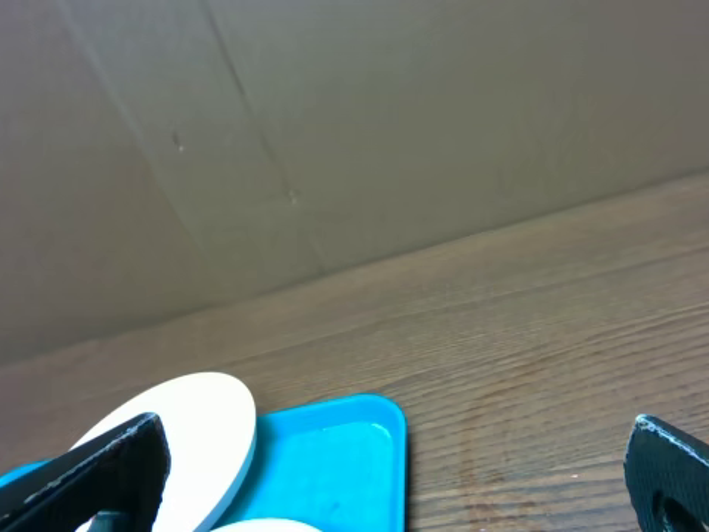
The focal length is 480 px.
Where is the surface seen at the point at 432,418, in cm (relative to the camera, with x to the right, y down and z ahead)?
(5.8, 11.3, 35.1)

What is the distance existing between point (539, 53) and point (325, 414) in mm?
408

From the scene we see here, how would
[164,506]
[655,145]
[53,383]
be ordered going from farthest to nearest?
1. [53,383]
2. [655,145]
3. [164,506]

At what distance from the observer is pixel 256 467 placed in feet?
1.233

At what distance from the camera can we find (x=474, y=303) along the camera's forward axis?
1.521 feet

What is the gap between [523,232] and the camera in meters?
0.557

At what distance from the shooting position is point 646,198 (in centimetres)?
52.0

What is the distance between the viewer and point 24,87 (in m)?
0.578

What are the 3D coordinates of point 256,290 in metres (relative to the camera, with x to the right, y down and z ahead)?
(-0.134, 0.034, 0.678)

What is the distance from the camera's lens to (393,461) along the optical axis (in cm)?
32.7

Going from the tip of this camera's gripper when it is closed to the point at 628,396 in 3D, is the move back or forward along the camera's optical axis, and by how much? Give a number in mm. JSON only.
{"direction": "forward", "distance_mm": 206}

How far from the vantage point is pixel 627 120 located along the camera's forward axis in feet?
1.620

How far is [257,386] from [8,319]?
0.522m

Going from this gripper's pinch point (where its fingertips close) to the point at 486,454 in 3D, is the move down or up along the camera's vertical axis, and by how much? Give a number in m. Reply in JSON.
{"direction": "down", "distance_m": 0.088}

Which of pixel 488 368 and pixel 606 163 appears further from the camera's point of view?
pixel 606 163

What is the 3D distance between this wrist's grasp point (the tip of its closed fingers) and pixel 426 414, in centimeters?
27.8

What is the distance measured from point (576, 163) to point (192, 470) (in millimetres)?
493

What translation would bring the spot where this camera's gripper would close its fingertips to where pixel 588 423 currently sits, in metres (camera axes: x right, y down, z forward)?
(0.142, 0.067, 0.200)

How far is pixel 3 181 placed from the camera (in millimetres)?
647

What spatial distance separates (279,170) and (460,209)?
22.2 centimetres

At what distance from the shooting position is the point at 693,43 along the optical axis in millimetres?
447

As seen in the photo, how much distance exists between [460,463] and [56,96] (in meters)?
0.588

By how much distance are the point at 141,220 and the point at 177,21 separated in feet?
0.837

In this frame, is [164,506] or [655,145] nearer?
[164,506]

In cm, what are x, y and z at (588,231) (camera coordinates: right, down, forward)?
(25.7, -3.8, 50.5)

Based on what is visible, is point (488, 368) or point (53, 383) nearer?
point (488, 368)

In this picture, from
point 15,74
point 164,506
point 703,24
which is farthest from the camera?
point 15,74
